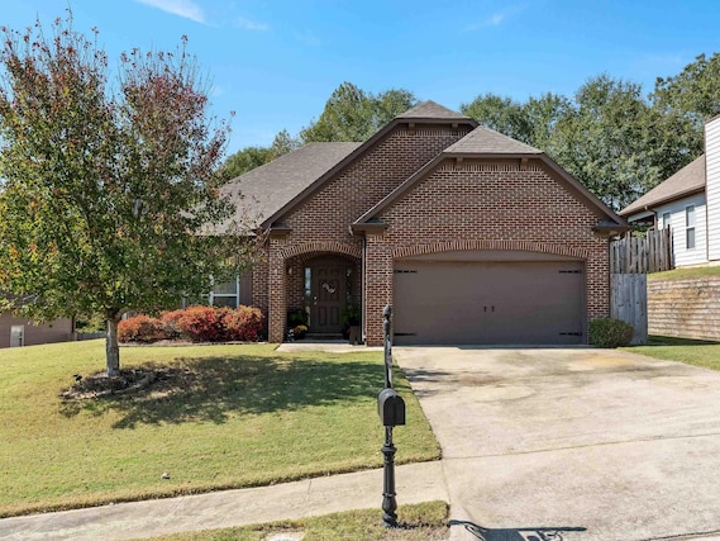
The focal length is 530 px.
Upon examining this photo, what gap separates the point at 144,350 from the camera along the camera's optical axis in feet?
43.1

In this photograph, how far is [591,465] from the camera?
5.11 meters

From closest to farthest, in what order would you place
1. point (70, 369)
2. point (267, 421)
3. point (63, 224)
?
point (267, 421) < point (63, 224) < point (70, 369)

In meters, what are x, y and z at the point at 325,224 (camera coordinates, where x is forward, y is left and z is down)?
(15.31, 0.98, -1.31)

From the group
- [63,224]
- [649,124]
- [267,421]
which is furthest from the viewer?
[649,124]

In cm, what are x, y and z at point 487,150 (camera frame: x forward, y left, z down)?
(1372, -332, -312)

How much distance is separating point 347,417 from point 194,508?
276 cm

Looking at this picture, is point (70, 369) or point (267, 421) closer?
point (267, 421)

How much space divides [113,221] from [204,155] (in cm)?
204

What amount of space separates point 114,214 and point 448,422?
252 inches

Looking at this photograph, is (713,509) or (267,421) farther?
(267,421)

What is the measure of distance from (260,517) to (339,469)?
3.75 ft

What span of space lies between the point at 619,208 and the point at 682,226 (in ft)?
38.8

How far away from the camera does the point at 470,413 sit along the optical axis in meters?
7.19

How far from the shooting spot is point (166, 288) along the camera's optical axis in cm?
919

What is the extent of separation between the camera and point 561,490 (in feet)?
15.0

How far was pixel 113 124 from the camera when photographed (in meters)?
9.05

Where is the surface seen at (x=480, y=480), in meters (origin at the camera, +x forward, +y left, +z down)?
(4.90, -1.12, 1.95)

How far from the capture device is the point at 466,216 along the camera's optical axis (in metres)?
13.7

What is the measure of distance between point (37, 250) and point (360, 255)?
8624 mm

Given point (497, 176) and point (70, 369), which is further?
point (497, 176)

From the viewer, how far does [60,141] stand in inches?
340

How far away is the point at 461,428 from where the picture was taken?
21.5ft
